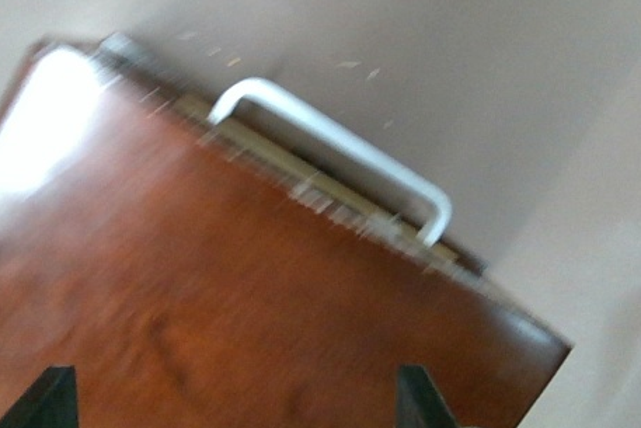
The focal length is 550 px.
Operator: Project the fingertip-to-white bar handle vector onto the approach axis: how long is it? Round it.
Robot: Projected onto the approach axis, the distance from the fingertips to the white bar handle comes to 32 cm.
